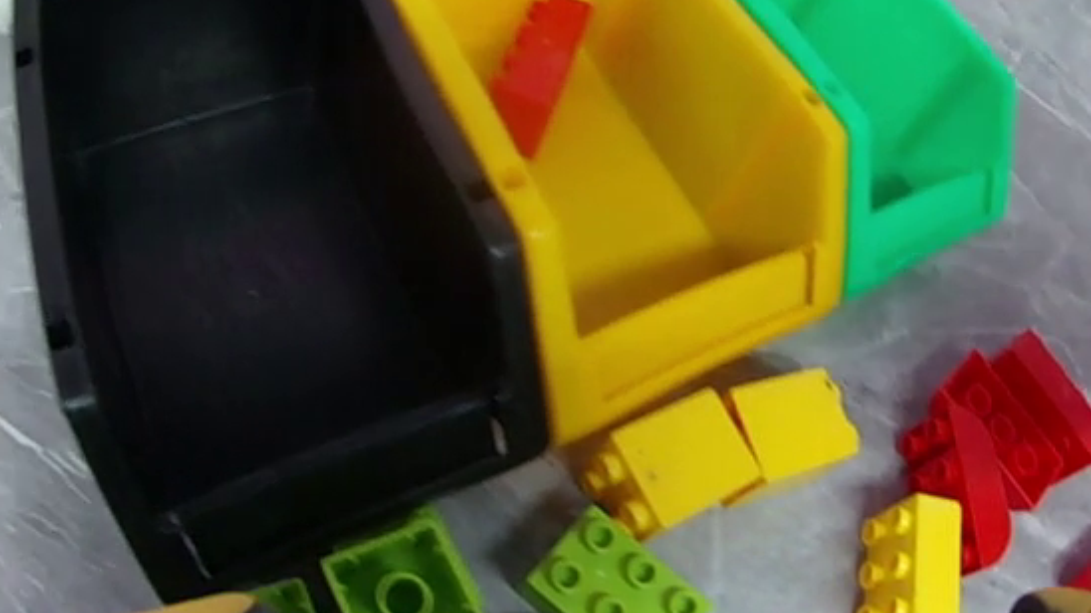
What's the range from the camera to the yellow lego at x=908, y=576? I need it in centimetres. Roughly 24.7 centimetres
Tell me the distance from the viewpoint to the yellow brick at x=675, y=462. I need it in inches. Roughly 9.4 inches
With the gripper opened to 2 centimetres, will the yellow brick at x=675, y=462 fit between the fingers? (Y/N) N
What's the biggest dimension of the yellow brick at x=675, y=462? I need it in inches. Roughly 1.9 inches
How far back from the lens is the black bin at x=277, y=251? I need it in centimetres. Roughly 26.1 centimetres
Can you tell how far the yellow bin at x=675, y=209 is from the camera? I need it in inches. Roughly 12.9 inches
